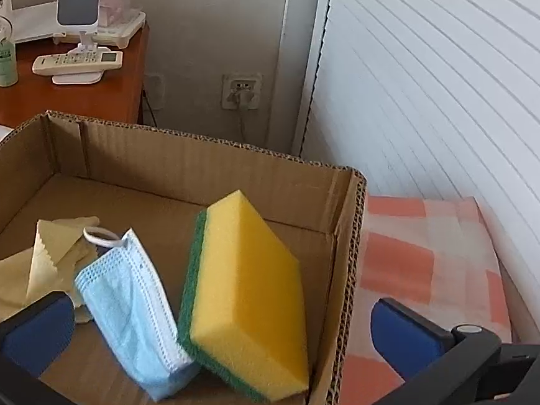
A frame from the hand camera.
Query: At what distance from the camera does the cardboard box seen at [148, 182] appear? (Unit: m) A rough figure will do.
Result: 0.36 meters.
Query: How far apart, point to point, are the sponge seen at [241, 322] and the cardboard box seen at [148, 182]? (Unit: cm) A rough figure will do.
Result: 19 centimeters.
